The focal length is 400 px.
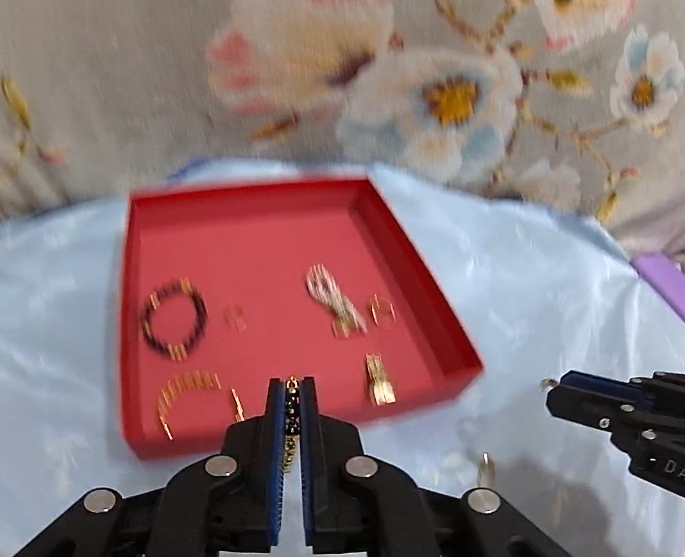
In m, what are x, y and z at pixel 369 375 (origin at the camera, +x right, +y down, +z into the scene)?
(0.021, 0.074, 0.297)

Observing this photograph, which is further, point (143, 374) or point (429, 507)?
point (143, 374)

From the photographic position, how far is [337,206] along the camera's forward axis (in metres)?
0.425

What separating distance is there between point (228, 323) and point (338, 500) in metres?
0.255

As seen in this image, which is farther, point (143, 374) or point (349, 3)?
point (349, 3)

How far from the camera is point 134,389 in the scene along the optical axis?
0.233m

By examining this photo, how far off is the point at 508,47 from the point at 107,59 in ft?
1.350

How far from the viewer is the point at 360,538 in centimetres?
6.4

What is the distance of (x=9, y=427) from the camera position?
19.7 cm

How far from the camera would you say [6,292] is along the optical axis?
0.271 meters

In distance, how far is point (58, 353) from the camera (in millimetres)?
252

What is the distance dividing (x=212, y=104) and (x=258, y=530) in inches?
15.47

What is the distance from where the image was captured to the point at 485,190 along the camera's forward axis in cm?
51.9

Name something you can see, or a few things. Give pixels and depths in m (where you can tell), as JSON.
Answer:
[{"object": "dark bead bracelet", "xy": [174, 320]}, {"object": "small ring", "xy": [485, 462]}, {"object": "red tray", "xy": [403, 272], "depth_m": 0.359}, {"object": "gold chain", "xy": [291, 421]}]

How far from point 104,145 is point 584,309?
56.6cm

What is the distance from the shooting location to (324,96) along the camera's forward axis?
1.238ft

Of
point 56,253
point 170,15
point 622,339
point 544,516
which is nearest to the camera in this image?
point 544,516

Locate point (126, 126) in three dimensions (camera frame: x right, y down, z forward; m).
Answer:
(-0.223, -0.164, 0.350)
